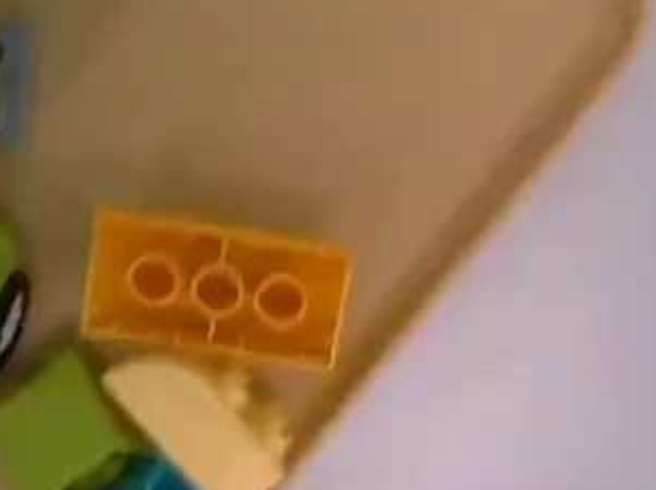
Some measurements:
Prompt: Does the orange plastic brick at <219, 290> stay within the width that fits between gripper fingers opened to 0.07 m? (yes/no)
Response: Yes.

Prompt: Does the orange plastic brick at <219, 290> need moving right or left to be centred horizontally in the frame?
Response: Right.

